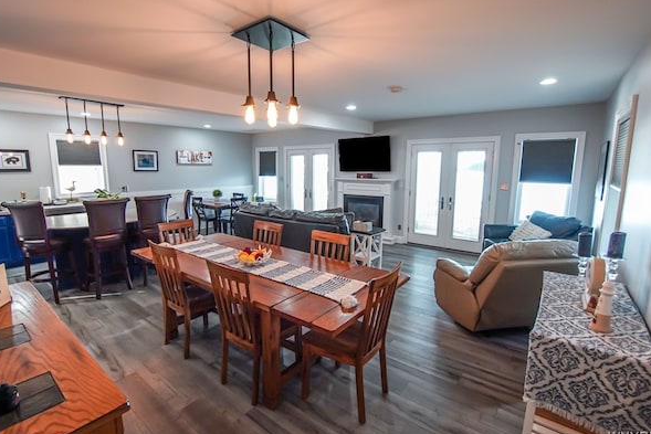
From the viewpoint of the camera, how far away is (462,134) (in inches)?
226

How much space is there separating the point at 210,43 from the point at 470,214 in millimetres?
5135

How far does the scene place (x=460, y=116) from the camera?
5722mm

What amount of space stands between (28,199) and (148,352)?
15.5ft

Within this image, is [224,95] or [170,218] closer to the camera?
[224,95]

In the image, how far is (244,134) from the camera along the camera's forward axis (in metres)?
8.97

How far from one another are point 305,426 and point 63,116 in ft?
22.2

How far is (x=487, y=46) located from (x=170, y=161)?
274 inches

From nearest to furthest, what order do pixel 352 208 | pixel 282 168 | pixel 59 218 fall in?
pixel 59 218
pixel 352 208
pixel 282 168

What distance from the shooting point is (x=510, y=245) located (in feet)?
9.35

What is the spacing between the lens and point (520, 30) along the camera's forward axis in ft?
7.11

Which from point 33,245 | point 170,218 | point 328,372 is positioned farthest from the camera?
point 170,218

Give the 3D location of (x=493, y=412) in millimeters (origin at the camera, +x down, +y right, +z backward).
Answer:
(1302, 1118, -2143)

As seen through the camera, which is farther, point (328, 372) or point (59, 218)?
point (59, 218)

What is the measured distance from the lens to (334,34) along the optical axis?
224 cm

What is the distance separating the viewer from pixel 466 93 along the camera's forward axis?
402 centimetres

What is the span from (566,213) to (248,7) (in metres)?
5.35

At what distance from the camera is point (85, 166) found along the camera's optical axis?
240 inches

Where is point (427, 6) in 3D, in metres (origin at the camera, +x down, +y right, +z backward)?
(-1.22, 0.59, -1.84)

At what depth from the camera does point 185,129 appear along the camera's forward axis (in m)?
7.59

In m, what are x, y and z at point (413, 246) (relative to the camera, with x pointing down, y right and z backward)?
(0.60, 1.77, -6.41)

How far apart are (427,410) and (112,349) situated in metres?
2.64

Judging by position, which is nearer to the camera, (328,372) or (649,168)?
(649,168)
